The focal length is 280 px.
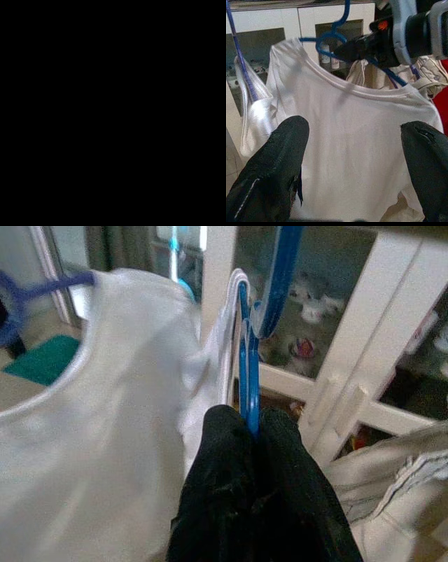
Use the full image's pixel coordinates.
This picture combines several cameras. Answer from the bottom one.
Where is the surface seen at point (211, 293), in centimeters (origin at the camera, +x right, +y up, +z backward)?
(-2.3, 22.1, -62.2)

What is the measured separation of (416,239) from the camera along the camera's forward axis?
407 mm

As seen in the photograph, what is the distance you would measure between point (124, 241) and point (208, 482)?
99.7cm

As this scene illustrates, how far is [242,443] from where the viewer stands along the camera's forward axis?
7.2 cm

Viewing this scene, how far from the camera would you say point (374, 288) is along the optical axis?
463 millimetres

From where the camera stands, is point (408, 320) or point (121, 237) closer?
point (408, 320)

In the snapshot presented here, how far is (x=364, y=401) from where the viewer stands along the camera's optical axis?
22.86 inches

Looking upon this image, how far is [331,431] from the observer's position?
674mm

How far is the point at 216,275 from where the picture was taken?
58.7 centimetres

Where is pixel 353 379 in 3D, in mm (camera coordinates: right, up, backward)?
(271, 28, -572)

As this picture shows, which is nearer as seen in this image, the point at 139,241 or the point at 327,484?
the point at 327,484

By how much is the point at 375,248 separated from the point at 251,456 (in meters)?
0.491

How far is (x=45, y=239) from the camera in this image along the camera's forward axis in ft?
4.527

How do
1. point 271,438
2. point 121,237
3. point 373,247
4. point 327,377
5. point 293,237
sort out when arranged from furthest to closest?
point 121,237 > point 327,377 > point 373,247 > point 271,438 > point 293,237

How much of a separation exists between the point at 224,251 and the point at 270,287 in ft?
1.790

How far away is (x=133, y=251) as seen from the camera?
2.962 feet

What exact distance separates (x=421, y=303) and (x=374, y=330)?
0.256ft
